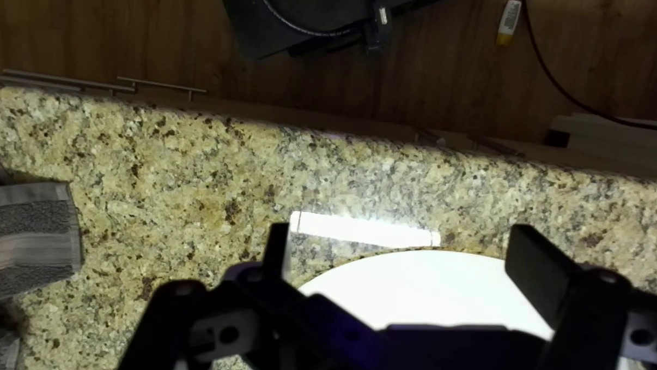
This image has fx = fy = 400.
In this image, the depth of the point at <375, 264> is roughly 15.9 inches.
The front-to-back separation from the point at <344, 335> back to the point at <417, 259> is 12.4 inches.
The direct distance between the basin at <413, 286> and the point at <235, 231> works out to 7.5 inches.
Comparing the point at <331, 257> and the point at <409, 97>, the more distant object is the point at <409, 97>.
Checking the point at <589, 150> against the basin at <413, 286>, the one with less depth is the basin at <413, 286>.
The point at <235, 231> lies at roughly 16.0 inches from the camera.
